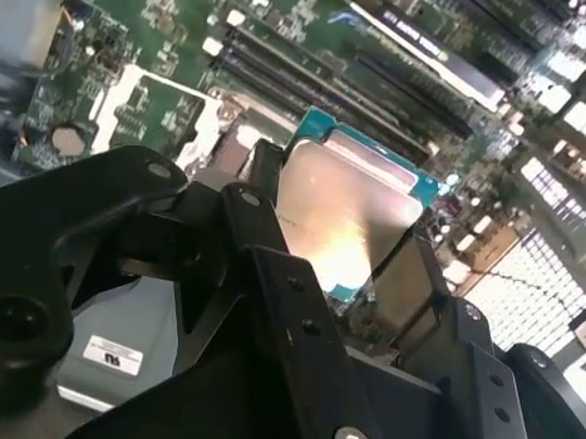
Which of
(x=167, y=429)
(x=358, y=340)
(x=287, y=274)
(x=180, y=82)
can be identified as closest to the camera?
(x=167, y=429)

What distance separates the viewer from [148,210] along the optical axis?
9.9cm

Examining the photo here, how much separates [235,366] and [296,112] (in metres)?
0.254

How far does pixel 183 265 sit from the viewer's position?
10.6 centimetres

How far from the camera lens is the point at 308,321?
0.079 m

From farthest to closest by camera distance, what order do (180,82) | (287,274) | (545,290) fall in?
1. (180,82)
2. (545,290)
3. (287,274)

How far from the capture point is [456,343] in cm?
10.0

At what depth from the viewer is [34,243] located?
0.074 metres

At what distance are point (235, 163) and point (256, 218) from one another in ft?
0.767

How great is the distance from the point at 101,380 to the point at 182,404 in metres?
0.219

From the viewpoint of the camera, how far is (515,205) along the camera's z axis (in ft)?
1.071

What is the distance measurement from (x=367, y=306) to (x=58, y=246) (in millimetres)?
337

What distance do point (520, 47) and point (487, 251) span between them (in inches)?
5.26

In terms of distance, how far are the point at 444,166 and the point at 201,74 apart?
0.168 meters

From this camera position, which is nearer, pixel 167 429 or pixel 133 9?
pixel 167 429

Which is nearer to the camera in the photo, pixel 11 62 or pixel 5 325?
pixel 5 325

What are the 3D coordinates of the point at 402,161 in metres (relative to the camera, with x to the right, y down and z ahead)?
(0.031, -0.016, 0.137)

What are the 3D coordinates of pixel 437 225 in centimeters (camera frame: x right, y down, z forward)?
(10.3, 0.4, 35.0)

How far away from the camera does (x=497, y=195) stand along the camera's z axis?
1.108ft

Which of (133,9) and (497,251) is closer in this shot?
(133,9)

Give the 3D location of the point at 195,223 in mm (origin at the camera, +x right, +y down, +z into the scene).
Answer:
(-20, 1, 105)

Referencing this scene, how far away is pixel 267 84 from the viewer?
308 millimetres

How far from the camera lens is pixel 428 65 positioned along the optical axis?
23.0 centimetres
